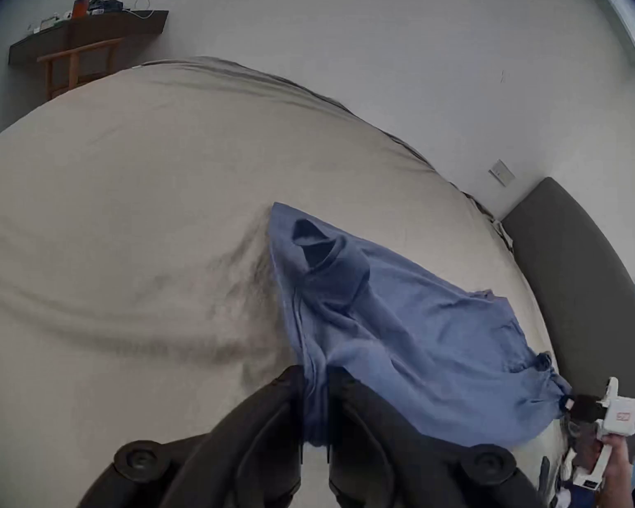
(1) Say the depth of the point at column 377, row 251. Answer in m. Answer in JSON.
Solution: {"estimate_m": 0.339}
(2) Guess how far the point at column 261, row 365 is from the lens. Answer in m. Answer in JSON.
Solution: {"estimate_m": 0.187}
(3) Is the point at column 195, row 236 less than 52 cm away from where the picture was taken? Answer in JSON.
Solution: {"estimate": true}
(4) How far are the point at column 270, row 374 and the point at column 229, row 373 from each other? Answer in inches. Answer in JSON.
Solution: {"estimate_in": 1.4}
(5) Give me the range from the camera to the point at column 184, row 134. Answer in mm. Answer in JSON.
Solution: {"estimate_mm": 344}
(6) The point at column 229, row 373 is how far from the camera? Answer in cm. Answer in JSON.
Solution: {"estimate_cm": 17.1}
